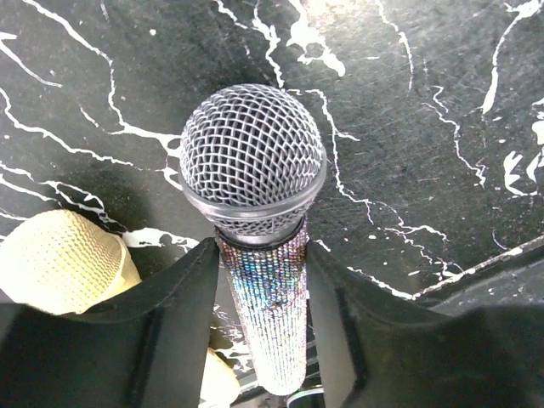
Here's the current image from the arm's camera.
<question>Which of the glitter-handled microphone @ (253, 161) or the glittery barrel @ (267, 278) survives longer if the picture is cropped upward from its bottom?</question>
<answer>the glitter-handled microphone</answer>
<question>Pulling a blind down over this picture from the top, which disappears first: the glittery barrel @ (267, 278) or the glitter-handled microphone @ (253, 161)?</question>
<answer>the glitter-handled microphone</answer>
